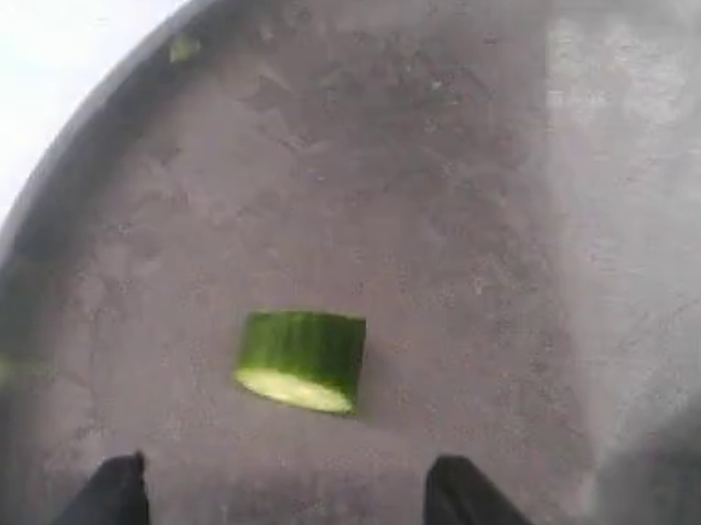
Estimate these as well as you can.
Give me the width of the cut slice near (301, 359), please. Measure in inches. 0.9 inches.
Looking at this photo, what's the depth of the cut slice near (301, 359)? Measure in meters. 0.148 meters.
